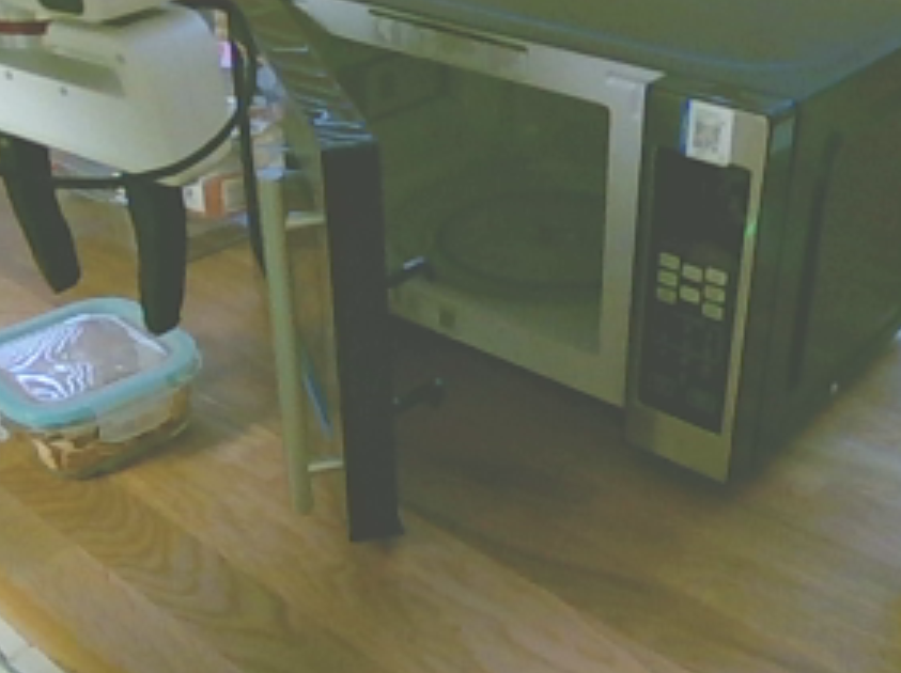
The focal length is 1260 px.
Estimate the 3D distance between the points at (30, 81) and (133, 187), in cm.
7.3
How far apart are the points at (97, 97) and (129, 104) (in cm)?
2.3
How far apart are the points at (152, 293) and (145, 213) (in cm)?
4.7
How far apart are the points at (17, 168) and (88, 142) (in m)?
0.085
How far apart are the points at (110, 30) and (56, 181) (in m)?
0.161
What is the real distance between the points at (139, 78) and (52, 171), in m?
0.153
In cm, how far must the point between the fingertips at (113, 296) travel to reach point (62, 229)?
5.0
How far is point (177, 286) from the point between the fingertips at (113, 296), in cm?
5.4
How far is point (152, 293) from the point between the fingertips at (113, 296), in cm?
5.5
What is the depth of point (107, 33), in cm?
55.5
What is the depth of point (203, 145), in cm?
58.3
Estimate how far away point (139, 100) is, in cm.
57.6
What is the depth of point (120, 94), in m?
0.583
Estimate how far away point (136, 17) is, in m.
0.558
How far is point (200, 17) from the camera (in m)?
0.576
